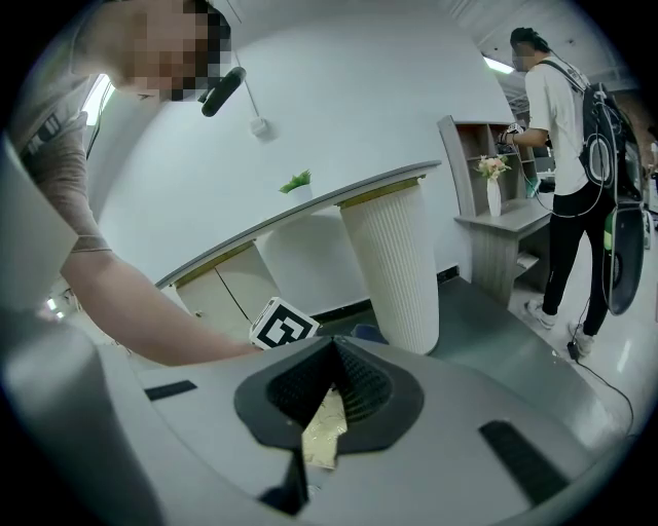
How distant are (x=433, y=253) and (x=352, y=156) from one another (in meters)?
0.661

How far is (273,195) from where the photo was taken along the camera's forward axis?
82.4 cm

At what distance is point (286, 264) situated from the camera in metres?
0.964

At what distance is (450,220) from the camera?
87.1cm

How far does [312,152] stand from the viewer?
0.748 m

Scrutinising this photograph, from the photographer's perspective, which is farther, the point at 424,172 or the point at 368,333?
the point at 424,172

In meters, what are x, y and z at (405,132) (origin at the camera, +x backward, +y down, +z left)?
(-0.696, -0.755, -0.419)

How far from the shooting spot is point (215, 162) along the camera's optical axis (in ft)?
2.428

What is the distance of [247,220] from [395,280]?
0.880m

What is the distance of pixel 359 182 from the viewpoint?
0.317 metres

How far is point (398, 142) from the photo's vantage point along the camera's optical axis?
0.720 meters

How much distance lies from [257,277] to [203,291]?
21.0cm

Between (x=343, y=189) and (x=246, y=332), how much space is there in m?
0.586

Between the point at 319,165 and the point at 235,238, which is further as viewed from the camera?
the point at 319,165

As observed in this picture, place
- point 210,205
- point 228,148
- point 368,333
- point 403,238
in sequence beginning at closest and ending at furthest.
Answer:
point 368,333, point 403,238, point 228,148, point 210,205

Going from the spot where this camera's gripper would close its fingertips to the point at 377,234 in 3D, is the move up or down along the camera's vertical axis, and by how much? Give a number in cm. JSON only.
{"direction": "up", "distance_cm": 13.3}

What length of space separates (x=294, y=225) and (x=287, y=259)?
0.218m

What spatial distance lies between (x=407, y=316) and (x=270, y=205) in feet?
2.913

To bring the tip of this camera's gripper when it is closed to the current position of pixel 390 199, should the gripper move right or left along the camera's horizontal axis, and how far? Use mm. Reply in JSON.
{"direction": "right", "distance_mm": 159}

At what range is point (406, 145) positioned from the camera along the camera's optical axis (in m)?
0.724

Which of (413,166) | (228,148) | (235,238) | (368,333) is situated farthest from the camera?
(228,148)

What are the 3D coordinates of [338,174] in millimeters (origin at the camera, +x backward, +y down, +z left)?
(-789, -487, -32)

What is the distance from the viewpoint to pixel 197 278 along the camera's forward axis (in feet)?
1.374

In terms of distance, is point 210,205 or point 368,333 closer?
point 368,333

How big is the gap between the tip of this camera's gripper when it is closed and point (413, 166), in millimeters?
369

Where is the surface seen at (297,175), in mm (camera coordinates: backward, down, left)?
(-789, -486, 196)

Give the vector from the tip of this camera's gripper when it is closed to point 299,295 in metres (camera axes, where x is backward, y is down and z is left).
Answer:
(-0.934, 0.172, 0.220)
